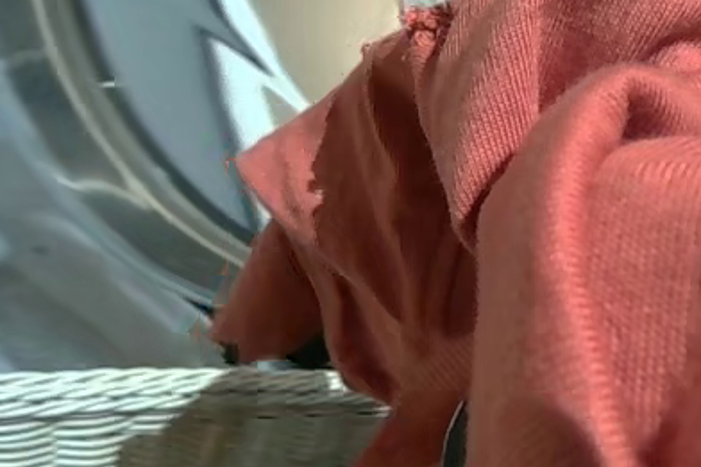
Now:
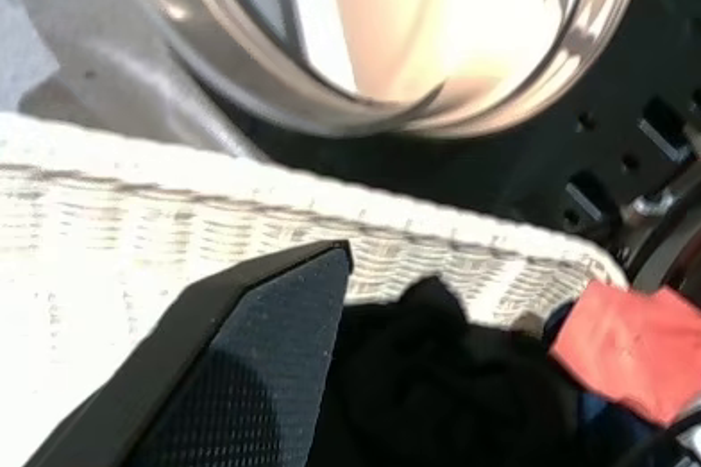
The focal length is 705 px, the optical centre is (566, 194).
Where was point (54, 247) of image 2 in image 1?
out of view
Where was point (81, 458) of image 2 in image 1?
on the gripper
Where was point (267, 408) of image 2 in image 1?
on the gripper
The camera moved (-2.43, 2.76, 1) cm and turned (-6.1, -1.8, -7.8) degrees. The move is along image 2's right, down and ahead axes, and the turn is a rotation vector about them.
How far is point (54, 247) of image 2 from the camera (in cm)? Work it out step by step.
In image 1: out of view, so can't triangulate
Depth ~ 22.3 cm
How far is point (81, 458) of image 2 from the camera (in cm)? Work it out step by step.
In image 1: it moves with the camera, so can't triangulate
Depth ~ 6.1 cm
